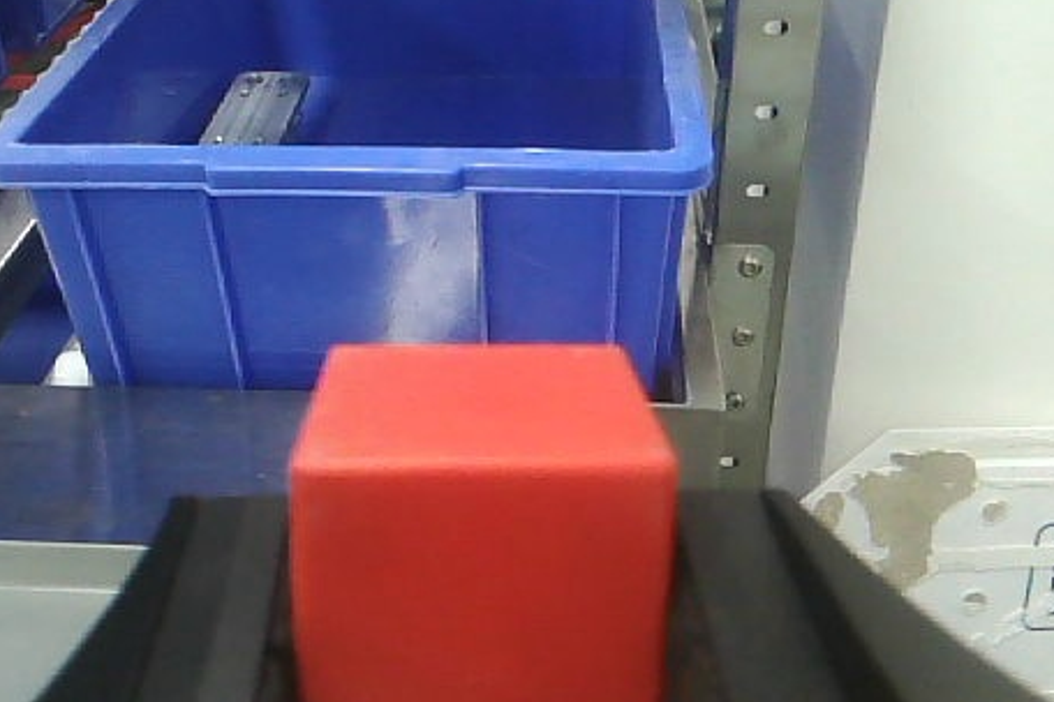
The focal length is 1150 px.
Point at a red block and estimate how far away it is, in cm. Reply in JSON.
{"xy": [484, 490], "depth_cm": 9.2}
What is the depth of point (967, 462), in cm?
80.7
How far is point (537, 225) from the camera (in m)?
0.534
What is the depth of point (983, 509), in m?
0.821
